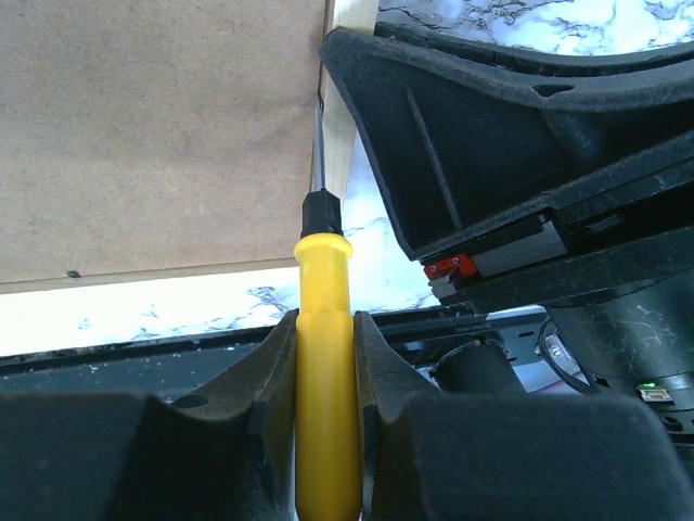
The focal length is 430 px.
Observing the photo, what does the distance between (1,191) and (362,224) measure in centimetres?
16.7

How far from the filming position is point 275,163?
0.190 m

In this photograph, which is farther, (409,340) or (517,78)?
(409,340)

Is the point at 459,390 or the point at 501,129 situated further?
the point at 459,390

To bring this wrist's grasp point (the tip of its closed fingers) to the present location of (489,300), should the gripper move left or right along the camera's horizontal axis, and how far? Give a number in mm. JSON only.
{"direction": "right", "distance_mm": 48}

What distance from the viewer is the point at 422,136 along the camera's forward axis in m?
0.133

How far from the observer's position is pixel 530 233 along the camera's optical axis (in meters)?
0.112

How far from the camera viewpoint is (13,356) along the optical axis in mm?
252

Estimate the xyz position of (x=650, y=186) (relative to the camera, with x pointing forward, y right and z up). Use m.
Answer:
(0.089, 0.064, 0.017)

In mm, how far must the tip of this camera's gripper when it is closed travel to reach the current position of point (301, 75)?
94

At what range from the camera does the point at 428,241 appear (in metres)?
0.141

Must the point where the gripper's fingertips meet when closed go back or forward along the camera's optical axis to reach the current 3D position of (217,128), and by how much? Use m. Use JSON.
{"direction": "forward", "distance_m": 0.021}

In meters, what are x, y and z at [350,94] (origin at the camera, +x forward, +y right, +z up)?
(0.148, 0.000, 0.060)

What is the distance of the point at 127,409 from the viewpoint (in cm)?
3.3

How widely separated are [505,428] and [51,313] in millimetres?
271

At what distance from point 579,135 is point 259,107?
0.388 ft

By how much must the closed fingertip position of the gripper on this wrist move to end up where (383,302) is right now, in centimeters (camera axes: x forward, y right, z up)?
(15.7, 3.0, -0.7)

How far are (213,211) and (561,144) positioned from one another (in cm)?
15.3

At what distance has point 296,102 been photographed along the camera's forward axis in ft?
0.560

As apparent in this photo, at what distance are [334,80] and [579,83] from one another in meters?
0.081

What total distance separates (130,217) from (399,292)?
0.588ft

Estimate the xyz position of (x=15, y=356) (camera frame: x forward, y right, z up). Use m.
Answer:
(0.252, -0.201, -0.054)

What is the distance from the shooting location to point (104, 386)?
11.38 inches

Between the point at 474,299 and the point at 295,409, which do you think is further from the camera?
the point at 474,299

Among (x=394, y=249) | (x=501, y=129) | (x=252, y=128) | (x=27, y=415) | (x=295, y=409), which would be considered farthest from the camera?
(x=394, y=249)

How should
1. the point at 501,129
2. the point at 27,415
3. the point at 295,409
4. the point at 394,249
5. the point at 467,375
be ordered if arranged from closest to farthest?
the point at 27,415, the point at 295,409, the point at 501,129, the point at 394,249, the point at 467,375

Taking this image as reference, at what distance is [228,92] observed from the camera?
0.160 meters
